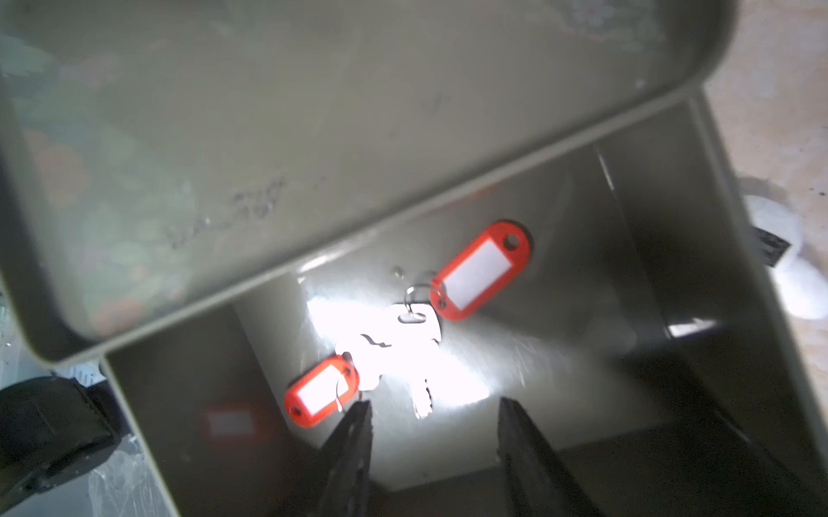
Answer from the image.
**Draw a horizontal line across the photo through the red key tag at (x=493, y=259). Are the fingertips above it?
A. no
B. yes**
A

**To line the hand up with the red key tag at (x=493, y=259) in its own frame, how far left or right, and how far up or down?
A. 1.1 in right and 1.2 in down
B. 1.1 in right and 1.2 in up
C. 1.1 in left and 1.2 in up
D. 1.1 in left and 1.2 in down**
B

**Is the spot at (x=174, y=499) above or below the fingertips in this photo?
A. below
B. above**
A

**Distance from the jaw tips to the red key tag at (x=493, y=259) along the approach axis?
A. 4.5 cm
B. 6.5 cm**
A

